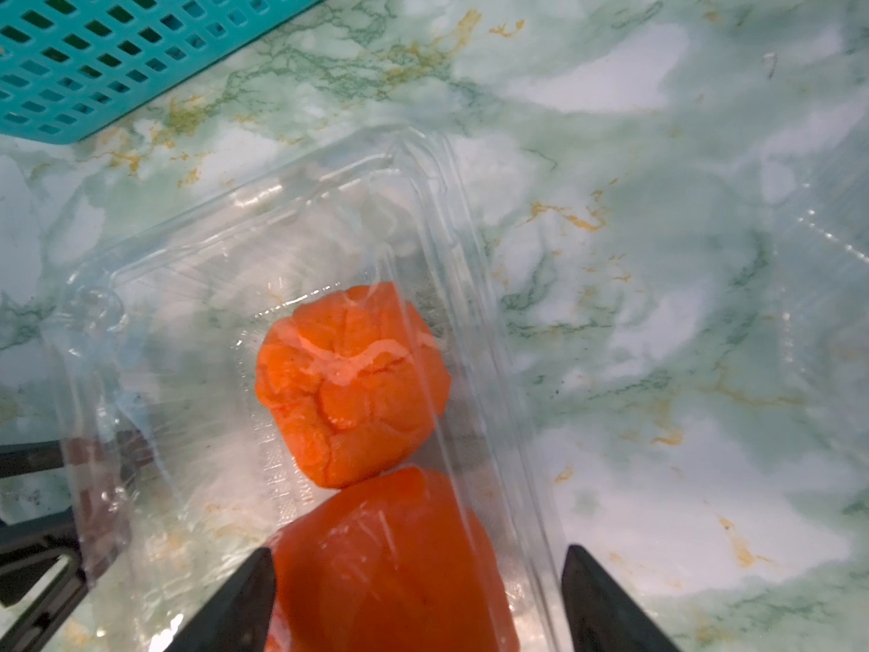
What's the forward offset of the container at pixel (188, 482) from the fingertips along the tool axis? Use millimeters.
About 75mm along the axis.
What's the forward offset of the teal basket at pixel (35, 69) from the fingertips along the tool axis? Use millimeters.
About 125mm along the axis.
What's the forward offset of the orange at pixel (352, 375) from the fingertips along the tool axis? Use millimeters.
About 45mm along the axis.
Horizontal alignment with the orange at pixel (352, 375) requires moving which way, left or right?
Pretty sure it's left.
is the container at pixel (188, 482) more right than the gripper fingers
Nope.
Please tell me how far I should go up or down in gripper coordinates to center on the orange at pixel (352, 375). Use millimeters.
Go 24mm up.
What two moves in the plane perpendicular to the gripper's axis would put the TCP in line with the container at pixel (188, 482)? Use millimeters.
Move the gripper 104mm left and 49mm down.
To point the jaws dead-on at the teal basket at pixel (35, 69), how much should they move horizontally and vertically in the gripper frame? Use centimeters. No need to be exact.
You'd move 15cm left and 11cm up.
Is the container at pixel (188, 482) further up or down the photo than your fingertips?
In the photo, the container at pixel (188, 482) appears further up.
